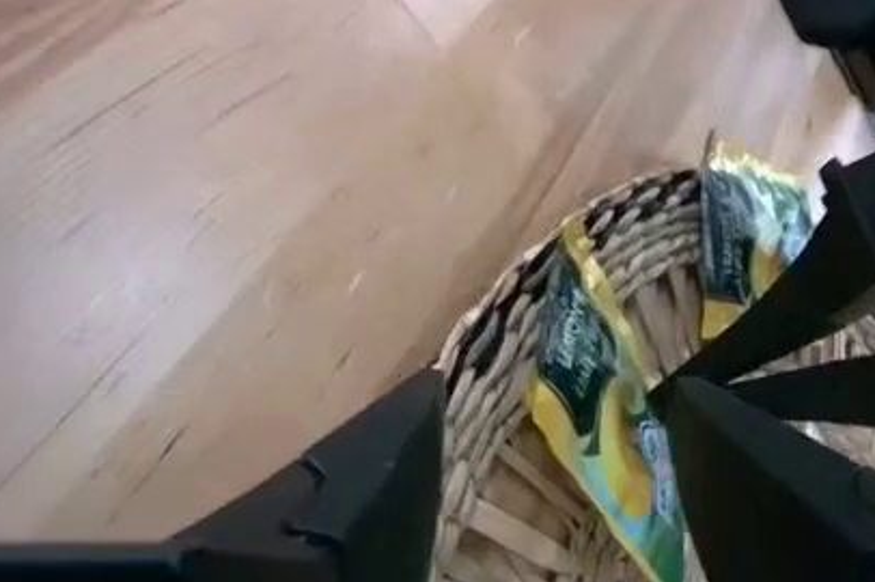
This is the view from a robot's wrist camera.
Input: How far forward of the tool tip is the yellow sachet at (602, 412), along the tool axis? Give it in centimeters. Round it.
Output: approximately 5 centimeters
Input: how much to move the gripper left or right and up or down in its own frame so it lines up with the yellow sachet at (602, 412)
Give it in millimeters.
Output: right 12 millimeters; down 31 millimeters
